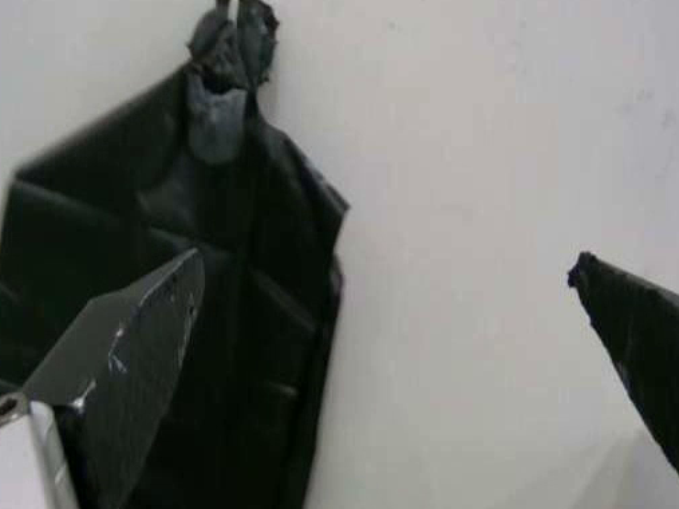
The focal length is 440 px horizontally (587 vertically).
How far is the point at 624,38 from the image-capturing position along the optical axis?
1.418ft

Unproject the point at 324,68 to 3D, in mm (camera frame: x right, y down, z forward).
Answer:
(-15, -142, 445)

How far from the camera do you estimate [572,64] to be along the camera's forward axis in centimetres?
43.7

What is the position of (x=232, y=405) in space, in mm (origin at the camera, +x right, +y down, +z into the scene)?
(-111, 117, 448)

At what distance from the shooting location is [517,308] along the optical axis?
18.32 inches

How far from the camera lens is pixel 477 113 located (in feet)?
1.458

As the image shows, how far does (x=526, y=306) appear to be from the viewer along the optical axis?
0.465 meters

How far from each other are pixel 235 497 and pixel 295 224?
233mm

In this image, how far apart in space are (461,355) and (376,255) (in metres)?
0.125

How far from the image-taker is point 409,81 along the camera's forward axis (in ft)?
1.455

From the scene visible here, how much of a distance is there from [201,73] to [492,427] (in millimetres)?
410

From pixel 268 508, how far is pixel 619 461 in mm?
390

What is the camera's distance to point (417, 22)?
1.433ft

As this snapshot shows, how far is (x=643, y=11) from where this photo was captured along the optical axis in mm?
429

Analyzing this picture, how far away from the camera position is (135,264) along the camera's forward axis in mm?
429

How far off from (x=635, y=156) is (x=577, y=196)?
2.57 inches

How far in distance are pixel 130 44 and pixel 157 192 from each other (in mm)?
125

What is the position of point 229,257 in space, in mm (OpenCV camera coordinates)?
(-111, 3, 437)
